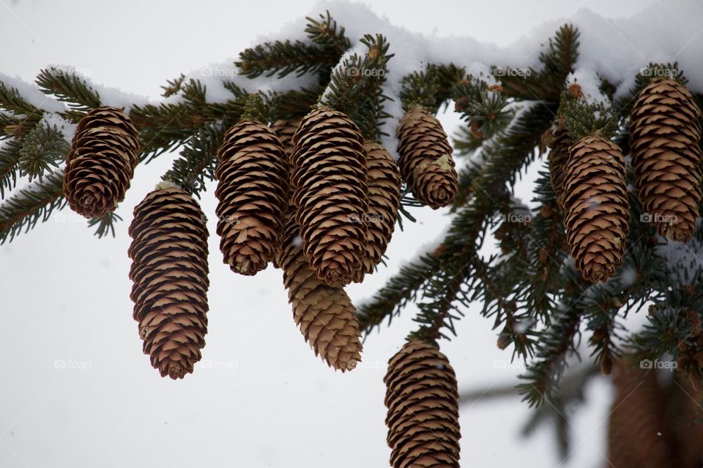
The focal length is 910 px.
The elongated pine cone at (170, 278) — how wide is it in reality?
[A] 0.070m
[B] 0.047m
Answer: B
The elongated pine cone at (170, 278): how long?
[A] 0.123m
[B] 0.059m
Answer: A
